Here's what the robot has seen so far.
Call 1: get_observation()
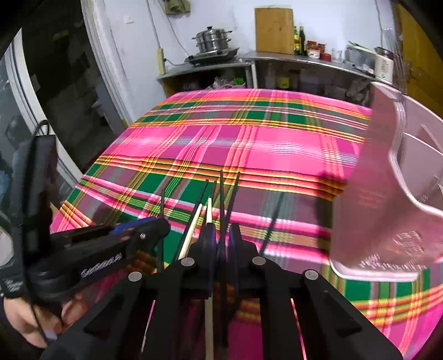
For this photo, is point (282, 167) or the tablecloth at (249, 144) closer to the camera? point (282, 167)
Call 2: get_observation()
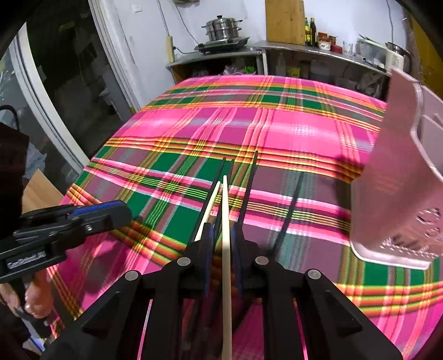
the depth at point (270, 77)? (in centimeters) 39.1 cm
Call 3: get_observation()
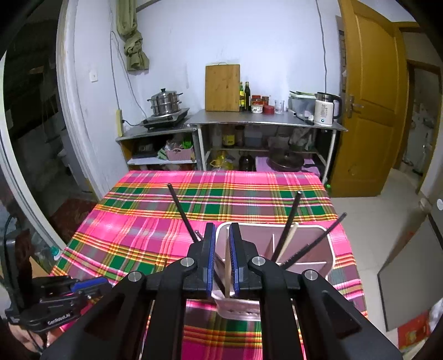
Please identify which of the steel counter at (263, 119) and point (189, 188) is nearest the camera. point (189, 188)
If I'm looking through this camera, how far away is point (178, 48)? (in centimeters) 116.5 cm
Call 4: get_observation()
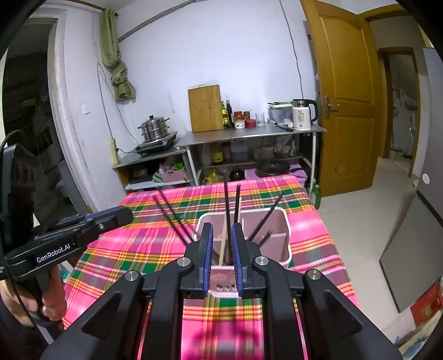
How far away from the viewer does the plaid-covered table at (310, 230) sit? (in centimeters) 38.4 cm
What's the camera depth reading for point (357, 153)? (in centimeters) 125.4 cm
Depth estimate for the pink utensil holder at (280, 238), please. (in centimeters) 25.5 cm
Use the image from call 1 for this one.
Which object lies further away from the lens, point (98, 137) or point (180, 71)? point (98, 137)
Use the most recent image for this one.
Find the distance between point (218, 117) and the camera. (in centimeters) 149.2 cm
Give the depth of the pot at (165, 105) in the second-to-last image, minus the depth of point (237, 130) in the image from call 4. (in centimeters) -21.8 cm
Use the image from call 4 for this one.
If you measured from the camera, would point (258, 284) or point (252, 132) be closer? point (258, 284)
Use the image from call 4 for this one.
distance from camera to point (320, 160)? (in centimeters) 134.2 cm
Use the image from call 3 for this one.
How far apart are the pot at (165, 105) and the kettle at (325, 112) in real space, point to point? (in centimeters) 120.6 cm
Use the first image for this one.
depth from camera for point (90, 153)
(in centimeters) 197.3 cm
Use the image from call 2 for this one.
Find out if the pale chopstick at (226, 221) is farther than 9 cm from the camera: yes
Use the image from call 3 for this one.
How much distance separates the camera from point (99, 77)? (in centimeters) 86.5 cm
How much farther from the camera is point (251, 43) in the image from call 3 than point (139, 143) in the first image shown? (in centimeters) 75.4 cm
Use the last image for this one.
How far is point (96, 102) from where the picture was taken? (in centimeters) 106.9 cm
